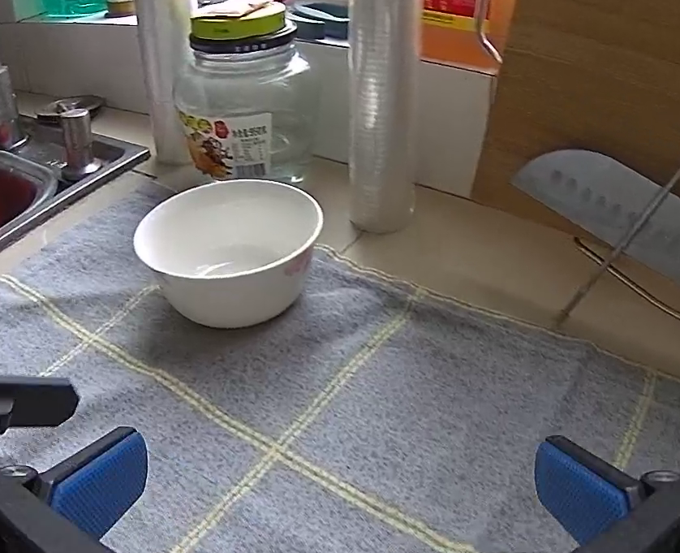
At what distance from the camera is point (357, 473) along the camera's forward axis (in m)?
0.272

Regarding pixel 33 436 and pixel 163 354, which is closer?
pixel 33 436

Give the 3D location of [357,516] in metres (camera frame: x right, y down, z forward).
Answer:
(0.008, 0.106, 0.253)

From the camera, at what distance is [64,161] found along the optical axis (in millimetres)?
563

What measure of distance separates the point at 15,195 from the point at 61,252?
16.4 centimetres

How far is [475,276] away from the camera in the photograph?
39.3 centimetres

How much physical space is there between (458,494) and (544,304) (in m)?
0.156

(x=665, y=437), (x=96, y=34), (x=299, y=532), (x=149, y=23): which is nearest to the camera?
(x=299, y=532)

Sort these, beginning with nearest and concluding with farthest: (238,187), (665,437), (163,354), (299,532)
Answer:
1. (299,532)
2. (665,437)
3. (163,354)
4. (238,187)

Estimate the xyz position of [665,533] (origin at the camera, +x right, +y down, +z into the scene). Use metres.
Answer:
(0.044, 0.035, 0.068)

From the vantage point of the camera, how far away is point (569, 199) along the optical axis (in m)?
0.328

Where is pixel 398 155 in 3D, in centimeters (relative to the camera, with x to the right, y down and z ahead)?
(4.0, -8.3, 40.6)

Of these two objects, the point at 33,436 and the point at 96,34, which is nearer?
the point at 33,436

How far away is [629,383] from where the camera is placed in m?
0.310

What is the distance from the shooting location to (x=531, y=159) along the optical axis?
338 mm

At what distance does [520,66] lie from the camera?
329 mm

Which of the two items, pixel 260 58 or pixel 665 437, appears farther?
pixel 260 58

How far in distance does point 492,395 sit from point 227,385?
0.140m

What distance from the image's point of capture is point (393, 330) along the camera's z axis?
1.147 ft

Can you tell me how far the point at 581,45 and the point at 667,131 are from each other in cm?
6.9

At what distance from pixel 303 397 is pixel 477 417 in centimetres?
9.0

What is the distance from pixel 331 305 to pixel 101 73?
0.471m

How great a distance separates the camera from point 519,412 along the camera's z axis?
0.977ft
